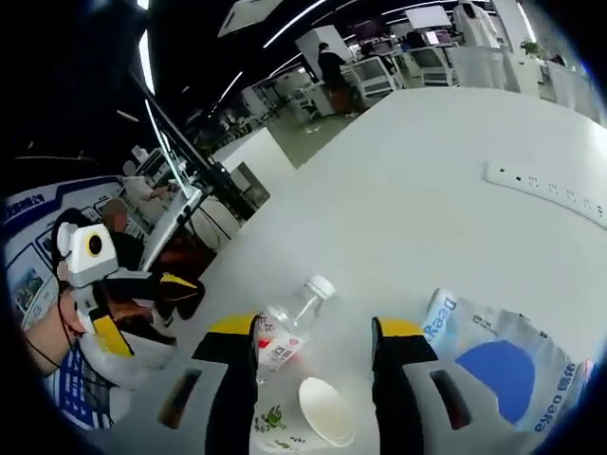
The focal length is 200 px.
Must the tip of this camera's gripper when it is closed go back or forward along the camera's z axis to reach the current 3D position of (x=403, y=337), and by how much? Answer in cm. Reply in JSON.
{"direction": "back", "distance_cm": 5.1}

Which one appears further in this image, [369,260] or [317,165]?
[317,165]

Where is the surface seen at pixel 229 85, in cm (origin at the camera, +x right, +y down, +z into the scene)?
(-205.9, -358.2, 365.2)

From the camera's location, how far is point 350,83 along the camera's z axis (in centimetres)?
264.6

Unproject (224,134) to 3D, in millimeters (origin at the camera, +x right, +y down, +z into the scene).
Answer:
(-2239, -2431, 4244)

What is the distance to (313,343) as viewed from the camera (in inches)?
8.10

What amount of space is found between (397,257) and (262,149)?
1.798 metres

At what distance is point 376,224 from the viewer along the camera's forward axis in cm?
27.9

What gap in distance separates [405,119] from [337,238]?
0.419 m

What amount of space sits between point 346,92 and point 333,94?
0.780 feet

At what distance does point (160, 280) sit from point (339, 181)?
0.358m

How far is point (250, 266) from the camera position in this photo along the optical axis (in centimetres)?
36.0

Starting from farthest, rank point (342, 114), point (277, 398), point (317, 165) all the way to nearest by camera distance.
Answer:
point (342, 114) > point (317, 165) > point (277, 398)

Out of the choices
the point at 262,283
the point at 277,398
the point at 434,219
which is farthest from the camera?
the point at 262,283

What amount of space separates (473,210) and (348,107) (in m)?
3.516

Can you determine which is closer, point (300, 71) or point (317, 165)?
point (317, 165)

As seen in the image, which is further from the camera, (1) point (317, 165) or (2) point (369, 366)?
(1) point (317, 165)

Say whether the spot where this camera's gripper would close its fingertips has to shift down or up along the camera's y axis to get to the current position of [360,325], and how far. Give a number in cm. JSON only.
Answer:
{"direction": "down", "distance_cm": 4.7}

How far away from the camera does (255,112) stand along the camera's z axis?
426.3cm

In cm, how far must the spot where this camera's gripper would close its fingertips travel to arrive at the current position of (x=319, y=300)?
8.4

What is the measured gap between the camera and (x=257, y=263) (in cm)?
35.7

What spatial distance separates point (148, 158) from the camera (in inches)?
116.81

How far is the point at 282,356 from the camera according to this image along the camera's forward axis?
179 mm

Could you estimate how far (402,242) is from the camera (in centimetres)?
23.6

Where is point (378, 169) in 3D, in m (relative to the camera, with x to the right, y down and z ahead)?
(0.127, -0.119, 0.361)

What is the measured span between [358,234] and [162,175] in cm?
489.0

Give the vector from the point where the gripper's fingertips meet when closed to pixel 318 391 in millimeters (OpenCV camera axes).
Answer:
(-7, 89, 8)
